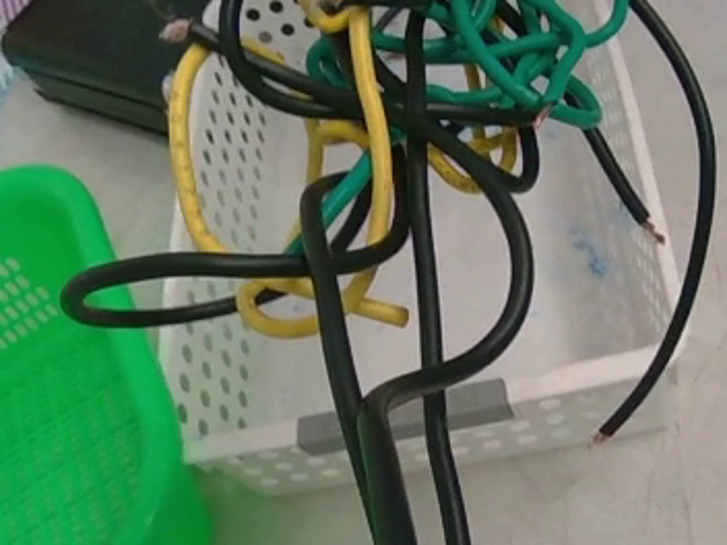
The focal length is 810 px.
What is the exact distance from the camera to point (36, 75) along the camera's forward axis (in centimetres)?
59.6

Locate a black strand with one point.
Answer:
(376, 455)

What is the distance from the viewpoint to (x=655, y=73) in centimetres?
44.9

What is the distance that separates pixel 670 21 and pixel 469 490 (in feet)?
0.968

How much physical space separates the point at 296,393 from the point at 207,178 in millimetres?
119

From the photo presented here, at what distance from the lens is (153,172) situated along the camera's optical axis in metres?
0.558

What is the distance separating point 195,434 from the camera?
13.55 inches

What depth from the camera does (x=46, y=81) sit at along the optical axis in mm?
590

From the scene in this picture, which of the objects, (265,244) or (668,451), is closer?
(668,451)

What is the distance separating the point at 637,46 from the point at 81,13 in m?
0.366

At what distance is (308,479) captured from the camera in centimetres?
35.9

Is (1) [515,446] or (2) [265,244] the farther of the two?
(2) [265,244]

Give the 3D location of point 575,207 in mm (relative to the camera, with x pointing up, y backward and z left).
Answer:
(33, -413, -108)

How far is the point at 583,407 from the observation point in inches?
11.99

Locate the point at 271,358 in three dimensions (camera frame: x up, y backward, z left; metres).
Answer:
(-0.045, -0.426, 0.047)

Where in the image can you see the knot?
(440,42)

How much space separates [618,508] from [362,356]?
14.7cm

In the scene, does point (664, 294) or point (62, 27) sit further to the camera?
point (62, 27)

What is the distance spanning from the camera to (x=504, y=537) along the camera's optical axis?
331 mm
